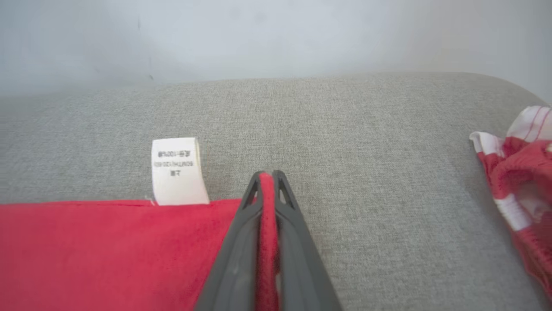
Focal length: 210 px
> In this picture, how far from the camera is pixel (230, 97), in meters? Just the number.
0.200
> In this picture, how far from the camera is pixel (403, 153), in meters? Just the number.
0.149
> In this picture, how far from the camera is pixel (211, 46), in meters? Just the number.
0.334
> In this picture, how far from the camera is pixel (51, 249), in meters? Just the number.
0.112
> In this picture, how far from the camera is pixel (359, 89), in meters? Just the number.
0.199
